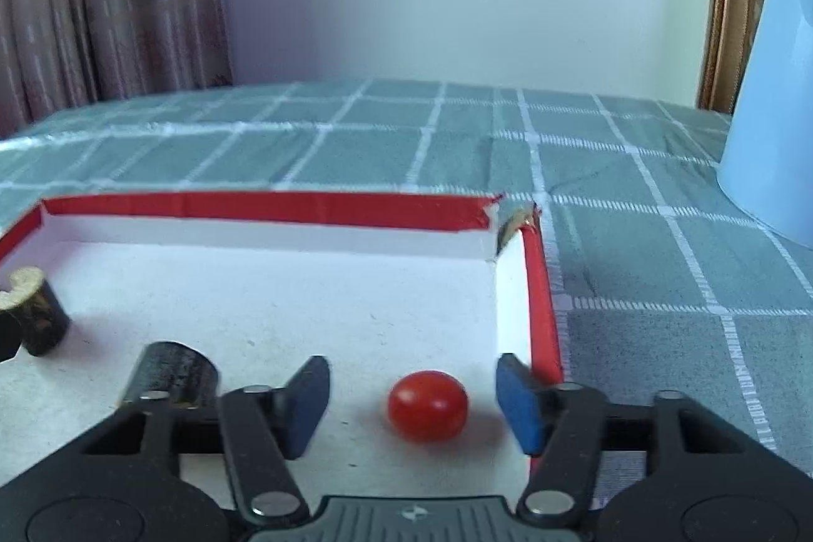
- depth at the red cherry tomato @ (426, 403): 0.13 meters
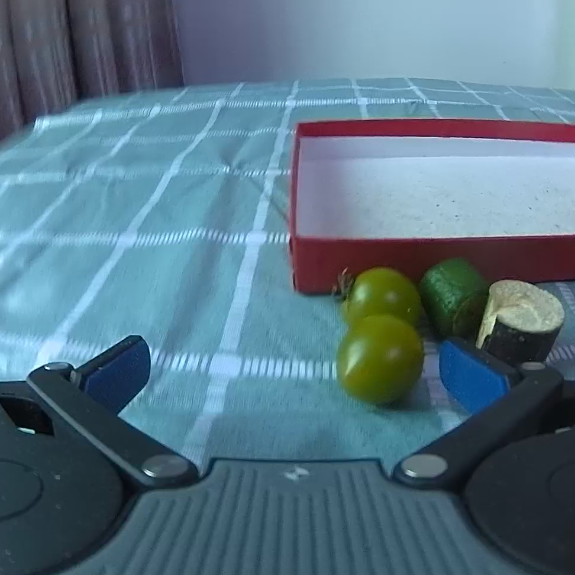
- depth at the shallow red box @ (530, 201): 0.30 meters
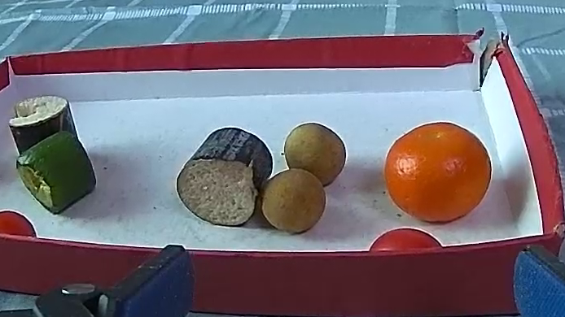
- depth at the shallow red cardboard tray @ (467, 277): 0.19 meters
